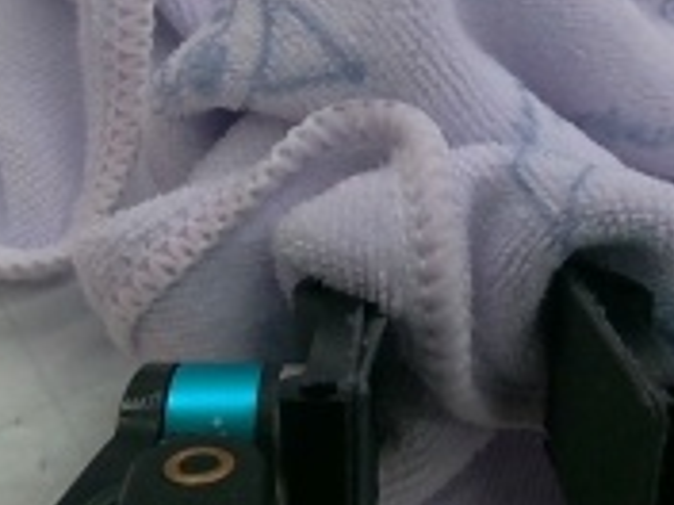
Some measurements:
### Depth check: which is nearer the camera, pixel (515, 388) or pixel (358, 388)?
Pixel (358, 388).

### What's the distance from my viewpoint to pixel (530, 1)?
About 10.2 cm.

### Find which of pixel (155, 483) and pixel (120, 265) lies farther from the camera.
Pixel (120, 265).

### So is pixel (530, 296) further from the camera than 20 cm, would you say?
No.

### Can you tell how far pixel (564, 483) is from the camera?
About 8.6 cm.

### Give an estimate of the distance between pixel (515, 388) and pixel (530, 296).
About 1.1 cm.

